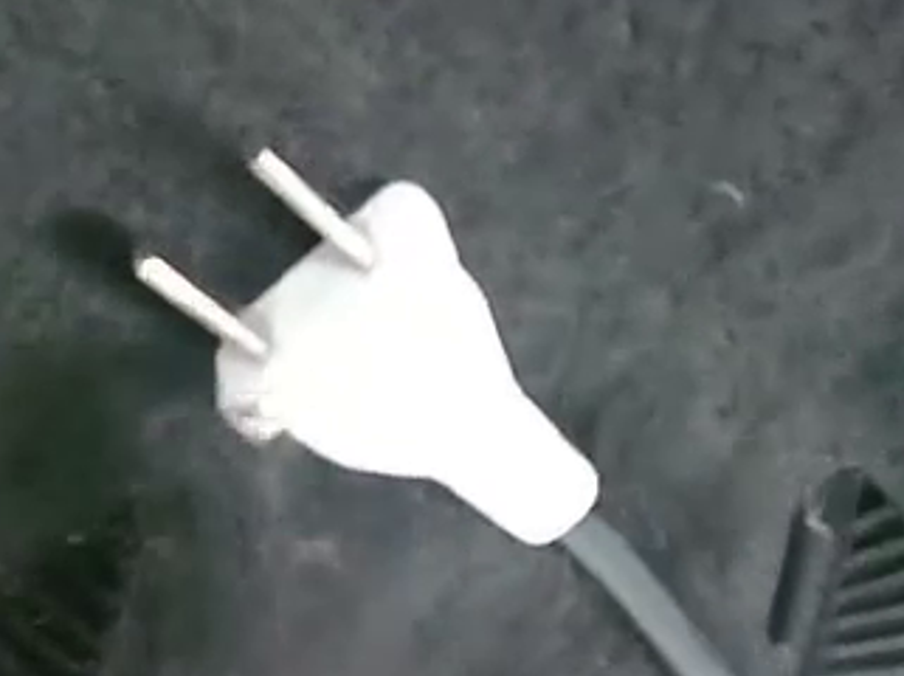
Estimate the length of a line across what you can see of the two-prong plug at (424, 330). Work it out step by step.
Physical size ~ 2.3 cm
Edge pixels: (371, 472), (456, 248)
Size in the image = sqrt((456 - 371)**2 + (472 - 248)**2) = 240 px
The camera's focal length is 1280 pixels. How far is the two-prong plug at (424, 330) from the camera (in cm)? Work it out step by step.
Distance = focal length * physical size / size in the image = 1280 * 2.3 / 240 = 12.3 cm
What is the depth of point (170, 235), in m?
0.111
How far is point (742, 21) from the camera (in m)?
0.112
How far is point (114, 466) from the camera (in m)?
0.121
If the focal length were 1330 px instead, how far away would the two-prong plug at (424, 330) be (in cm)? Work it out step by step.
Distance = focal length * physical size / size in the image = 1330 * 2.3 / 240 = 12.7 cm
